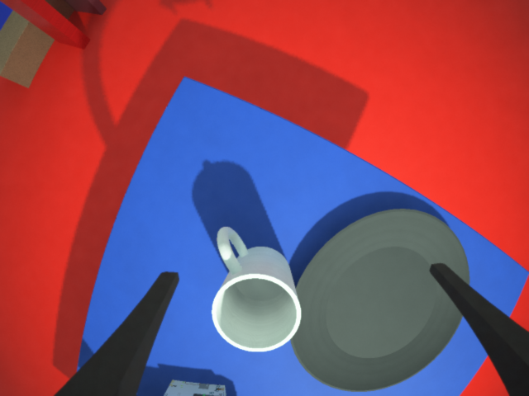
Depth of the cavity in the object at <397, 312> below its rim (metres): 0.020 metres
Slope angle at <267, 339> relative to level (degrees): 90°
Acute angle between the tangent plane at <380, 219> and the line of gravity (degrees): 61°
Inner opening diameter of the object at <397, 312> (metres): 0.247 metres
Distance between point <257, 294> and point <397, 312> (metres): 0.184 metres
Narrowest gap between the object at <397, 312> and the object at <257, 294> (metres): 0.005 metres
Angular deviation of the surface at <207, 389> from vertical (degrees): 0°
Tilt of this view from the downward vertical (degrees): 1°
